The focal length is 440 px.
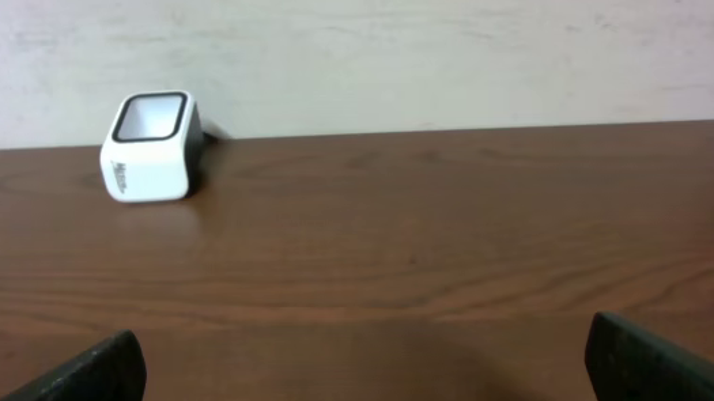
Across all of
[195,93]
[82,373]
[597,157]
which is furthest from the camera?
[195,93]

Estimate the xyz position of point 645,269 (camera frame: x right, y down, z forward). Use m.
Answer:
(0.234, 0.056, 0.357)

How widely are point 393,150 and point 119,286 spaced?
346 millimetres

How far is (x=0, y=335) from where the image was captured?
0.322 metres

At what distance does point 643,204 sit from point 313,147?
381 millimetres

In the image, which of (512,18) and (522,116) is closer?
(512,18)

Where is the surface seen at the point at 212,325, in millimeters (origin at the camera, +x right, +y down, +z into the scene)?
(-107, 93, 324)

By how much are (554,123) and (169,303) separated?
53.2 cm

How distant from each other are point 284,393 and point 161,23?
0.474 metres

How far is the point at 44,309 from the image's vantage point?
34.4 cm

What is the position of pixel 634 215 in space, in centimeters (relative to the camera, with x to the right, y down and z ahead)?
(26.7, 1.5, 42.4)

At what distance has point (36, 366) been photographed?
29.7 cm

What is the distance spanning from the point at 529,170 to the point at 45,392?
0.507 metres

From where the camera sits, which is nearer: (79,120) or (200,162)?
(200,162)

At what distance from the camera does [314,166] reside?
538 mm

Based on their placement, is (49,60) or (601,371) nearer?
(601,371)

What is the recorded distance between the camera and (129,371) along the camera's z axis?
0.090m

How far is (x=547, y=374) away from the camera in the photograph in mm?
277

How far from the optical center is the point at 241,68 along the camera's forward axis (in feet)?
1.869

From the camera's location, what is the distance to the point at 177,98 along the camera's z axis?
0.509 m

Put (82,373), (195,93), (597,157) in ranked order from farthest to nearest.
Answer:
(195,93) > (597,157) > (82,373)

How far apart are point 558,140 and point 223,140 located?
450 mm

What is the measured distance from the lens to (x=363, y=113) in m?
0.601
